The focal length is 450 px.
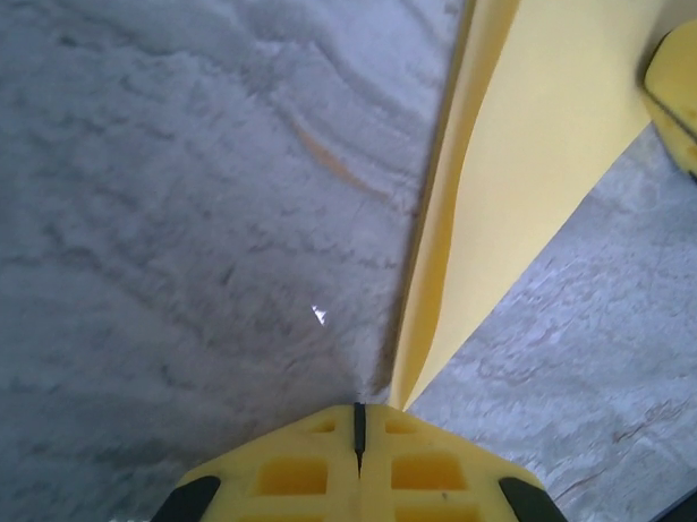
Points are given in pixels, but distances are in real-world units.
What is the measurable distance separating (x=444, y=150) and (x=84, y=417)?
7.5cm

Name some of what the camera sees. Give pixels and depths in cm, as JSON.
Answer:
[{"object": "closed slit", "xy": [359, 419], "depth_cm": 8.1}]

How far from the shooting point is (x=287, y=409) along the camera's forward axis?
0.085 m

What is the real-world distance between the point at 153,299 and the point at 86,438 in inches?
0.93

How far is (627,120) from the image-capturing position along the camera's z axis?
0.371 ft

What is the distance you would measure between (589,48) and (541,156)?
26 mm

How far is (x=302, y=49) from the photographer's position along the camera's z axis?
0.215ft

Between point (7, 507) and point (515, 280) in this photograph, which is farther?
point (515, 280)

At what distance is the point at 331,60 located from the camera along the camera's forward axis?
0.224ft

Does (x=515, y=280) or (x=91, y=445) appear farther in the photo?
(x=515, y=280)

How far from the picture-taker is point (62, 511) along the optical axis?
2.65 inches

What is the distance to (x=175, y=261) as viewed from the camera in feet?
0.214

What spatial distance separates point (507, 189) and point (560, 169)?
0.059ft

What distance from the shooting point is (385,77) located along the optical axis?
0.244 ft

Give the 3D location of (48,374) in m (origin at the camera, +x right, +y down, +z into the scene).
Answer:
(-0.041, 0.016, 0.061)

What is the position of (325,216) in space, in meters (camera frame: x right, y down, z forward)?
(-0.004, -0.008, 0.076)

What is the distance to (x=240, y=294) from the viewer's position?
72mm

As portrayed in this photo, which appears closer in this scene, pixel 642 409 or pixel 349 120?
pixel 349 120
